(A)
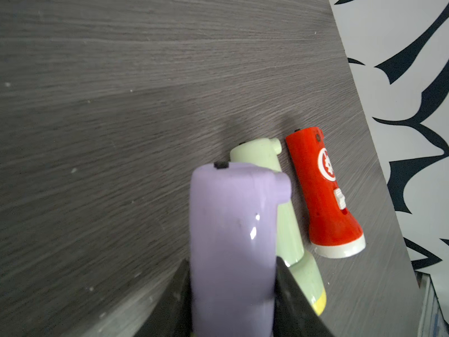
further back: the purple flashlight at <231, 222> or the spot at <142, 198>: the spot at <142, 198>
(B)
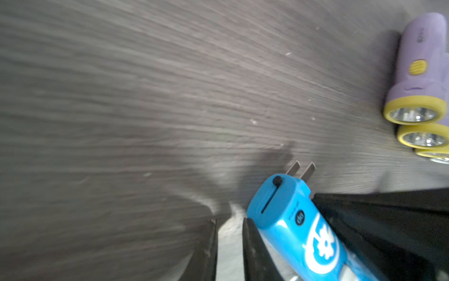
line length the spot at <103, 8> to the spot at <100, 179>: 6.8 cm
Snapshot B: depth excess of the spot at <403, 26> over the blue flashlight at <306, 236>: 12.6 cm
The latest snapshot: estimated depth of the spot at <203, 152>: 9.2 cm
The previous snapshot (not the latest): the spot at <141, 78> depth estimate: 12.7 cm
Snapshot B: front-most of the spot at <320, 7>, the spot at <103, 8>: the spot at <103, 8>
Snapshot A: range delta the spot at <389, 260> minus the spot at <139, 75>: 19.2 cm
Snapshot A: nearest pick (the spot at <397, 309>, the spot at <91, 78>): the spot at <91, 78>
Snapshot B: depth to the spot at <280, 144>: 11.8 cm
